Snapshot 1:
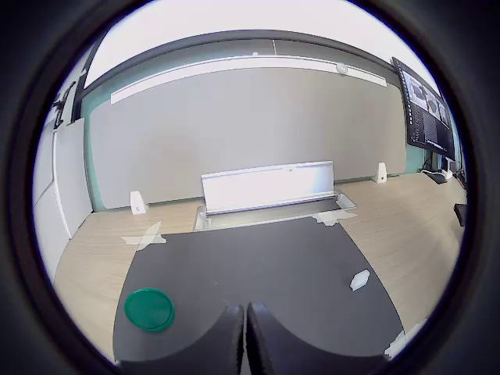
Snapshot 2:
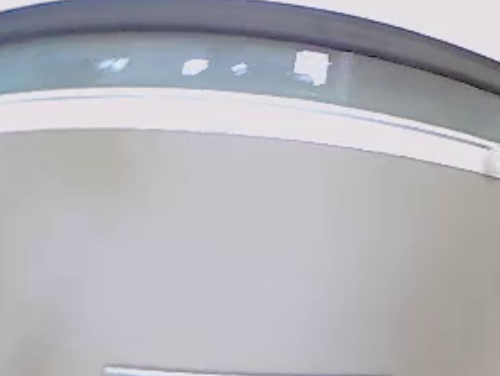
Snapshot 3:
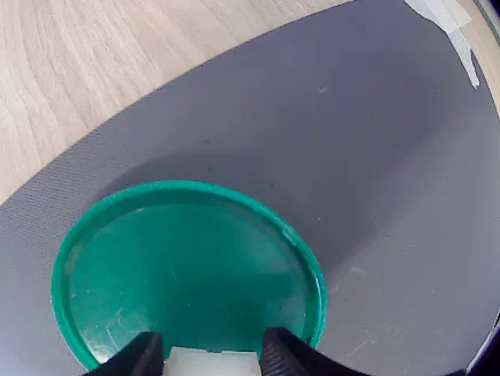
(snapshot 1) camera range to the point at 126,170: 47.0 centimetres
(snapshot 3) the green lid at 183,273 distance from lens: 9.0 centimetres
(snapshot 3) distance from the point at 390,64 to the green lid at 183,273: 10.4 centimetres
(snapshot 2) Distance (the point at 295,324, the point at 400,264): 12.1 centimetres
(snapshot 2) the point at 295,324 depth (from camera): 48.9 centimetres
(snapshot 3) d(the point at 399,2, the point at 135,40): 12.0 centimetres
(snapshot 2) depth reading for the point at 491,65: 42.7 centimetres
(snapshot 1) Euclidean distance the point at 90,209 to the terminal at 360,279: 75.8 centimetres
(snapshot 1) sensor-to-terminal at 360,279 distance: 23.1 centimetres
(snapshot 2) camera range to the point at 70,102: 41.2 centimetres
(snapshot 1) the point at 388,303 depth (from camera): 18.5 centimetres
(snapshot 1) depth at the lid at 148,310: 22.2 centimetres
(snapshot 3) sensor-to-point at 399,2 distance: 10.8 centimetres
